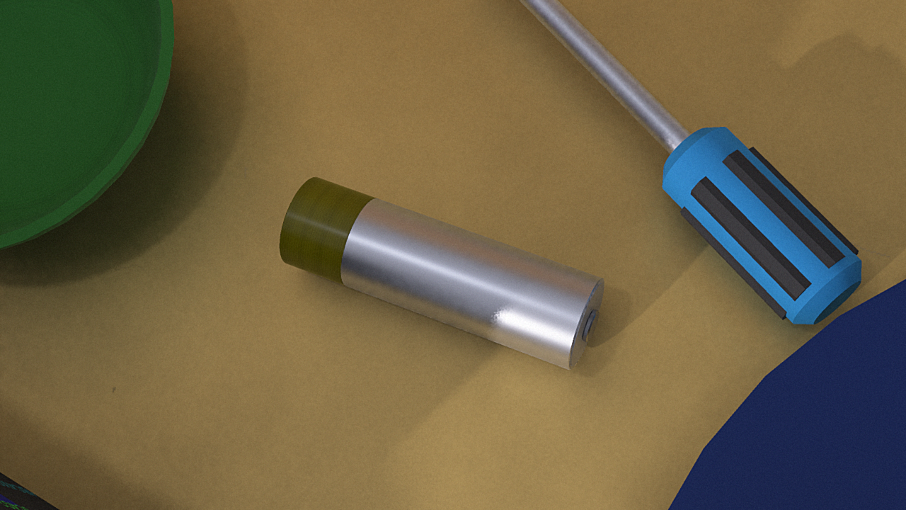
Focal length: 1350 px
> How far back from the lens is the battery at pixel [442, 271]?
28.8 centimetres.
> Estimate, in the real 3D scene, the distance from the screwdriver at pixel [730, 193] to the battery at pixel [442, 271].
6.3 centimetres.
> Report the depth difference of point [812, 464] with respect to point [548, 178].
-4.6 centimetres.
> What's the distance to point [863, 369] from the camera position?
26.8 centimetres.
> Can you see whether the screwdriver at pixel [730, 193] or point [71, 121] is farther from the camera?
Point [71, 121].
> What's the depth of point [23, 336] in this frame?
32.1 centimetres.
